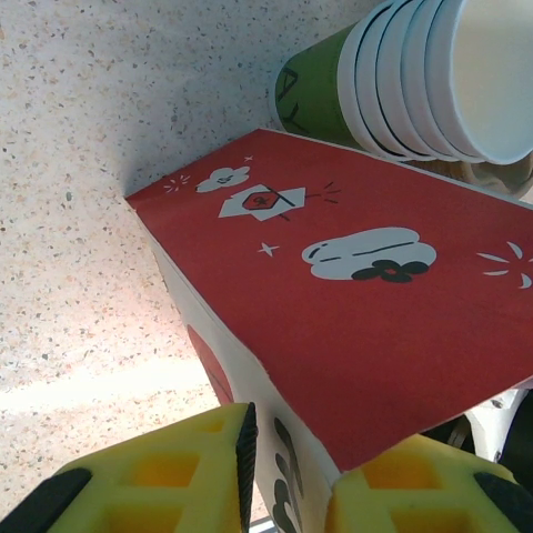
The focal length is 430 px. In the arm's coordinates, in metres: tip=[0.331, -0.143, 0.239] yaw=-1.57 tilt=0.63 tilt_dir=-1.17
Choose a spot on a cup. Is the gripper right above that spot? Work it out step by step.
Cup: pixel (495, 52)
Spot straight below the gripper: (281, 424)
Offset right in the picture ≈ 0.174 m
Offset up in the picture ≈ 0.107 m
Picture right, in the arm's axes = (cos(yaw), sin(yaw)) = (cos(-1.57), sin(-1.57)) = (0.001, -1.000)
Picture up, in the arm's axes = (-sin(yaw), cos(yaw)) = (1.000, 0.001)
Move = offset right · picture right + offset up · picture up = 0.174 · (0.001, -1.000) + 0.107 · (1.000, 0.001) = (0.107, -0.174) m
Target = tip + move = (0.331, -0.143) + (0.107, -0.174) = (0.438, -0.317) m
Distance to move = √(0.107² + (-0.174)²) = 0.204 m
Lined up (within 0.02 m)? 0.204 ≥ 0.02, so no
